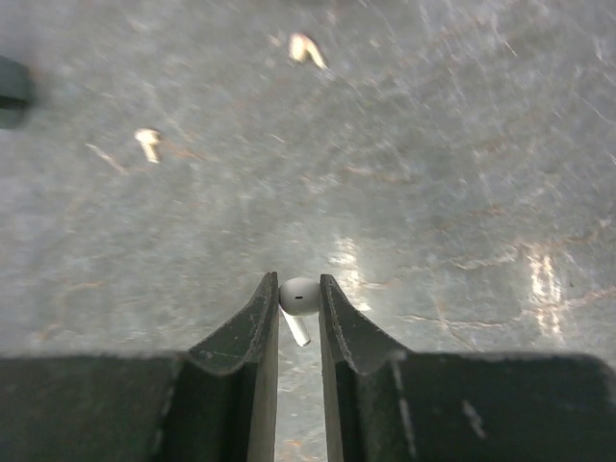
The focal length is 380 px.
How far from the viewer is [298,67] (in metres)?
0.299

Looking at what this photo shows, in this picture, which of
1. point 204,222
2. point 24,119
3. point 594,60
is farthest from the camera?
point 24,119

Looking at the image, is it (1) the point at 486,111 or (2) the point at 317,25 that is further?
(2) the point at 317,25

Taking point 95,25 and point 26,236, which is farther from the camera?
point 26,236

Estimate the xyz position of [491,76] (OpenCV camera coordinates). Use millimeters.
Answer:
(120, -100, 241)

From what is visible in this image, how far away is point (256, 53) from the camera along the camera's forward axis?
0.315m

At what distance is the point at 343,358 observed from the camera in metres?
0.072

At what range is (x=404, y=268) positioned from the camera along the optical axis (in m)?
0.265

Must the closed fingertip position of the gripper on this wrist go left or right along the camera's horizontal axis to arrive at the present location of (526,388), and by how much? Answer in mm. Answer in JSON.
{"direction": "right", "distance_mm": 21}

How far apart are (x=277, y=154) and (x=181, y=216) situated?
0.114 meters

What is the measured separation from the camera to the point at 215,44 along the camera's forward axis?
0.333m

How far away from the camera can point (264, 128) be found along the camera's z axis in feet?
1.025

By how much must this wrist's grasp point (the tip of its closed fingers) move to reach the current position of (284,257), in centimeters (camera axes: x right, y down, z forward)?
(-1.6, 0.0, 15.7)

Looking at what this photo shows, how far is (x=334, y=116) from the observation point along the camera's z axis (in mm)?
286

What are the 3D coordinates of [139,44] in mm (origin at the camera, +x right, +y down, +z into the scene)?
(-167, -187, 373)

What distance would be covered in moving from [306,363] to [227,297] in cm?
8.9

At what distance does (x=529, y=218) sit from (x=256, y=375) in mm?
228

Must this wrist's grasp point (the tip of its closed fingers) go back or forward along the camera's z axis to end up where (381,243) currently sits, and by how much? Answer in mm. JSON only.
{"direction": "forward", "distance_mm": 123}

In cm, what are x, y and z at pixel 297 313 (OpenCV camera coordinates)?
(-0.3, 3.2, 14.6)

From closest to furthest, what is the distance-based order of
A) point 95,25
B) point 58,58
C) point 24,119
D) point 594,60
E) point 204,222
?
point 594,60
point 204,222
point 95,25
point 58,58
point 24,119

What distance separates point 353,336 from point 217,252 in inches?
10.36

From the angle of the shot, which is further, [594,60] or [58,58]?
[58,58]

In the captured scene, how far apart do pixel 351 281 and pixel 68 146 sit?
0.357 metres

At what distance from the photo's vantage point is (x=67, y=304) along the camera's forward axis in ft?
1.390

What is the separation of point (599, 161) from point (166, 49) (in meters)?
0.360

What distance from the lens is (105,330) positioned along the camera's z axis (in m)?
0.398

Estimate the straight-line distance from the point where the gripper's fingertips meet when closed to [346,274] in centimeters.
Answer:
13.9
